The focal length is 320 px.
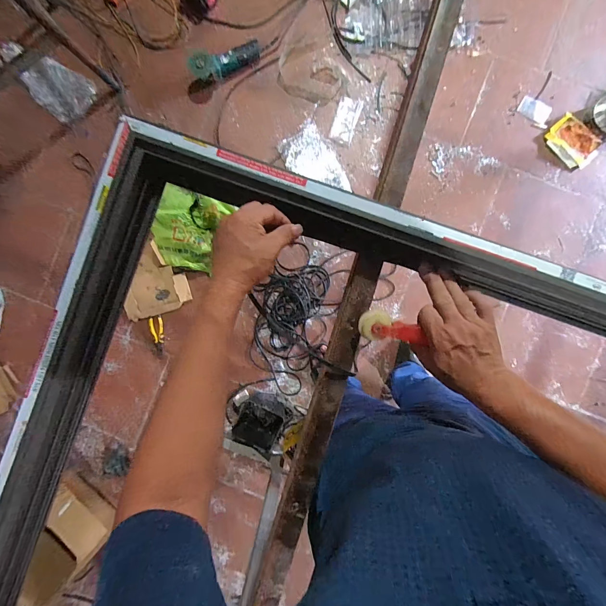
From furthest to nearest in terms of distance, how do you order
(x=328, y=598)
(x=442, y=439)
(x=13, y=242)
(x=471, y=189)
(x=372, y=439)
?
(x=13, y=242)
(x=471, y=189)
(x=372, y=439)
(x=442, y=439)
(x=328, y=598)

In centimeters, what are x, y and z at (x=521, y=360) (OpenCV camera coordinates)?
(87.5, 23.1, 127.8)

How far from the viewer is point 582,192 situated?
4.041 feet

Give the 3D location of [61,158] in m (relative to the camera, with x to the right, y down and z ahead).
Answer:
(-1.022, -0.611, 1.347)

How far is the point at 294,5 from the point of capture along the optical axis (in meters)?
1.268

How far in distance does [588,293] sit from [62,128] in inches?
70.74

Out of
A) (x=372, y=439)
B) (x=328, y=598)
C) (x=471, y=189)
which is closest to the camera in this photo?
(x=328, y=598)

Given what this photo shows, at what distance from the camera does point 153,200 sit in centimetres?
46.1

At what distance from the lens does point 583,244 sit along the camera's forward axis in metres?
1.249

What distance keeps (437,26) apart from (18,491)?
2.762ft

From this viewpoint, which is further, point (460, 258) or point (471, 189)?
point (471, 189)

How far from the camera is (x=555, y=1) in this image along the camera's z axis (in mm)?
1232

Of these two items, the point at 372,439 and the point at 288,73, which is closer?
the point at 372,439

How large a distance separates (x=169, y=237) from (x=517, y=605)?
51.51 inches

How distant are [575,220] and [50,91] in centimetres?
217.7

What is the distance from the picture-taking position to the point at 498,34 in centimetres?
123.4

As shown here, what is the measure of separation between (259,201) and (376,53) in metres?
1.248

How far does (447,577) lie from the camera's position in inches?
8.08

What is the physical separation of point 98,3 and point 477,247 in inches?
70.14

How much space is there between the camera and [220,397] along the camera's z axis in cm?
34.3

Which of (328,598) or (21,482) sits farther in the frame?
(21,482)

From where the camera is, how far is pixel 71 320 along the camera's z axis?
16.07 inches

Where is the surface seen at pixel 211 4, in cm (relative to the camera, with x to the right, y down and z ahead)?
(-36.3, -118.4, 126.4)
